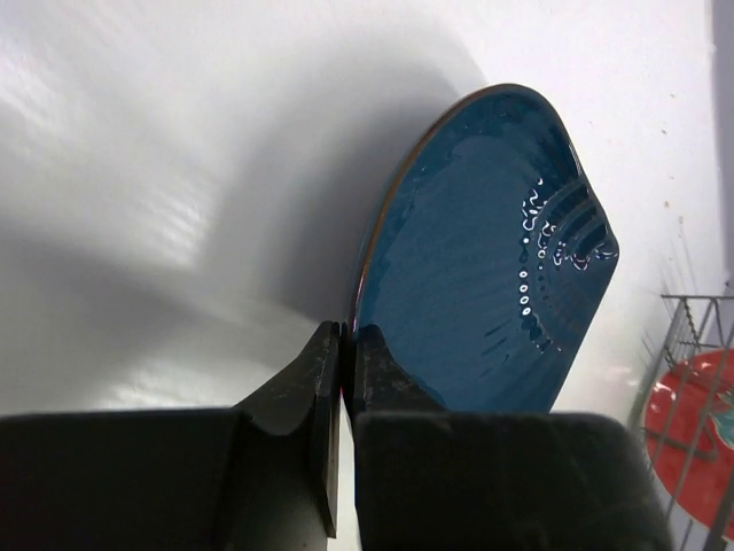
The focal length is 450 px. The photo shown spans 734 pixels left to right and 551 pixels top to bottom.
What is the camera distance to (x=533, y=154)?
0.208m

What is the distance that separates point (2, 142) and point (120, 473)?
11.2 centimetres

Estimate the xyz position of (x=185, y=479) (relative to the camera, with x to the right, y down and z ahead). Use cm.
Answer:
(-1.4, 1.5, 3.3)

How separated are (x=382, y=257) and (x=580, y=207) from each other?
0.143 meters

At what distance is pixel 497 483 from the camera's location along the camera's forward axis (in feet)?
0.101

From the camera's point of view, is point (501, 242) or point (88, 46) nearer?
point (88, 46)

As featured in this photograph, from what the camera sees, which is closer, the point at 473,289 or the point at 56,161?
the point at 56,161

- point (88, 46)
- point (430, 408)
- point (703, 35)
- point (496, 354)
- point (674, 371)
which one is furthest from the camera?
point (674, 371)

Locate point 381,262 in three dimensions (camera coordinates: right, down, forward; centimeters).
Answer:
(0.4, -0.7, 15.9)

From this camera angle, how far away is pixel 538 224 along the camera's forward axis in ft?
0.745

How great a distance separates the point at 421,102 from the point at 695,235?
564mm

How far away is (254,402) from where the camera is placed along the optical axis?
83 mm

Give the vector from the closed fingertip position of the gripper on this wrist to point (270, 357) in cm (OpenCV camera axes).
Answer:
(-3.2, 1.2, 2.0)

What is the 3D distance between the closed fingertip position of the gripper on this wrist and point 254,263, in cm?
4.2

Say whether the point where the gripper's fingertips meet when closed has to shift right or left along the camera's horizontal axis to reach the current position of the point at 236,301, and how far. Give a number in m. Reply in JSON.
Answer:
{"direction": "left", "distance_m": 0.041}

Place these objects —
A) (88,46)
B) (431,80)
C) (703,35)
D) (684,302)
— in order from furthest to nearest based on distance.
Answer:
1. (684,302)
2. (703,35)
3. (431,80)
4. (88,46)

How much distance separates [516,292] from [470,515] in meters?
0.207

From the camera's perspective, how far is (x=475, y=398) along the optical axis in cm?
21.3

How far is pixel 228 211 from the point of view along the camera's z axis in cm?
14.7

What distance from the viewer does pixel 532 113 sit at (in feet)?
0.640

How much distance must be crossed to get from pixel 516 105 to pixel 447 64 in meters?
0.040

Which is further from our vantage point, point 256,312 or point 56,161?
point 256,312

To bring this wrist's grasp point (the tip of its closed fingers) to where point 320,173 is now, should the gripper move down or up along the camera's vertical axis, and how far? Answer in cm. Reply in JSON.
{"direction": "up", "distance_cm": 5.7}

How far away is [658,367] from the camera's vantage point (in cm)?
58.3

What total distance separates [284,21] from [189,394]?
5.04 inches

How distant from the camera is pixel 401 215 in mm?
161

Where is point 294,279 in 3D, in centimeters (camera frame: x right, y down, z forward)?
(-2.9, -0.1, 17.1)
